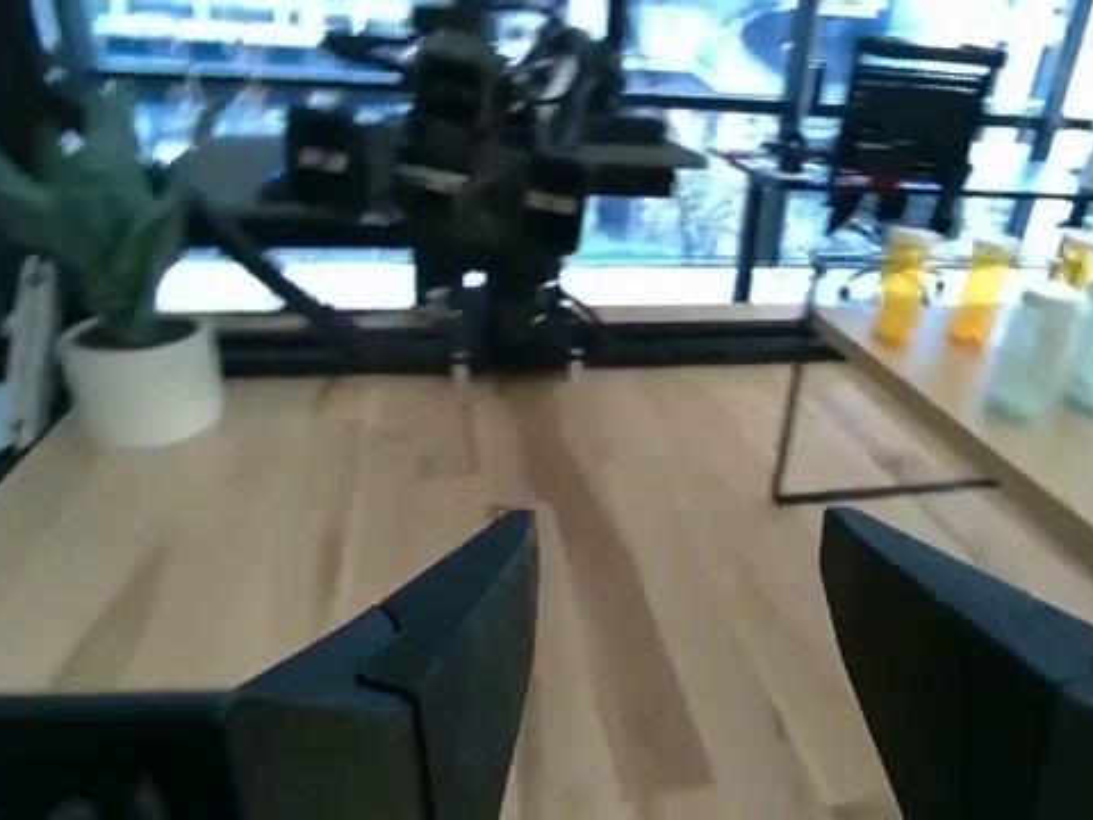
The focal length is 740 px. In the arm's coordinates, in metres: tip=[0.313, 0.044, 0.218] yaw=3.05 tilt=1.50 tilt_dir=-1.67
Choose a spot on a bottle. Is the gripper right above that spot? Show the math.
Bottle: pixel (996, 251)
Where the gripper would land: below the image
Gap right in the image ≈ 0.195 m
Gap up in the image ≈ 0.314 m
Image right, in the arm's axes = (cos(yaw), sin(yaw)) = (cos(3.05), sin(3.05)) = (-0.996, 0.091)
Image up, in the arm's axes = (-sin(yaw), cos(yaw)) = (-0.091, -0.996)
Move = gap right · image right + gap up · image up = 0.195 · (-0.996, 0.091) + 0.314 · (-0.091, -0.996) = (-0.223, -0.295) m
Target = tip + move = (0.313, 0.044) + (-0.223, -0.295) = (0.090, -0.251) m
Distance to move = √((-0.223)² + (-0.295)²) = 0.370 m
Lined up (within 0.02 m)? 0.370 ≥ 0.02, so no
